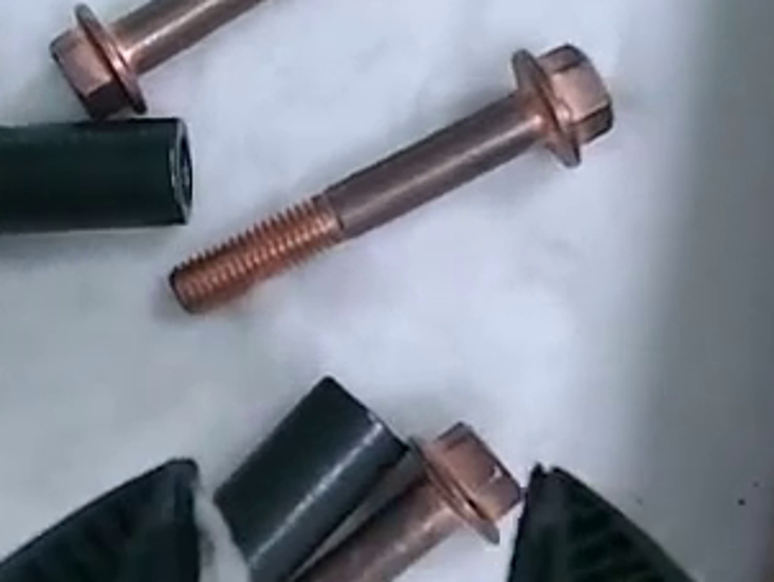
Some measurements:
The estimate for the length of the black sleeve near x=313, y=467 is 2.8 centimeters.
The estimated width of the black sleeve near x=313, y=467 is 1.7 centimeters.
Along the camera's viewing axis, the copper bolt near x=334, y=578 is 17.4 centimeters out.
